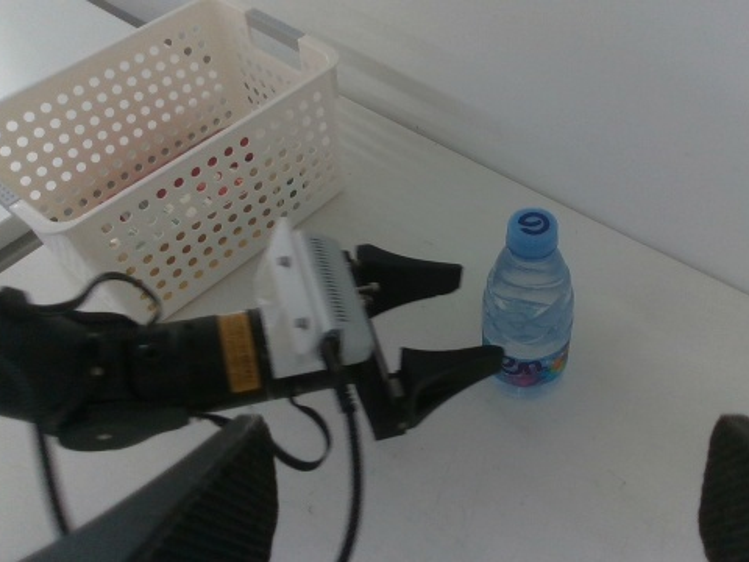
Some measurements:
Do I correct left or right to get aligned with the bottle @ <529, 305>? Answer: It's right for the bottle @ <529, 305>.
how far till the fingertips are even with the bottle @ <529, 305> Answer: Roughly 324 mm ahead of the tips.
